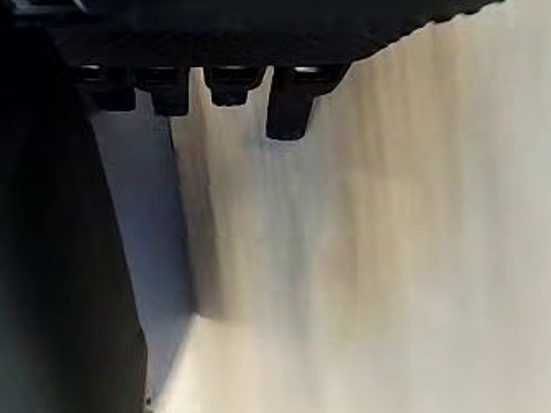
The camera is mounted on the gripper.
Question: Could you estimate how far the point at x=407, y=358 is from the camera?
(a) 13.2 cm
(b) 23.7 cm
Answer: a

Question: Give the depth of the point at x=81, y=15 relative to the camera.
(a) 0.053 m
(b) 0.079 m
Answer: a

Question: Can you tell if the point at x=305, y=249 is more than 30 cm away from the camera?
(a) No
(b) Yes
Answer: a

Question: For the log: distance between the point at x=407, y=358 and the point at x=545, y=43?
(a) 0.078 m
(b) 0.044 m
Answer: a

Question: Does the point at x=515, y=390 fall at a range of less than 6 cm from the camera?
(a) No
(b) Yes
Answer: a

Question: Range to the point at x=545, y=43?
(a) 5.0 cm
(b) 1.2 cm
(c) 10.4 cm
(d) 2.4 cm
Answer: c

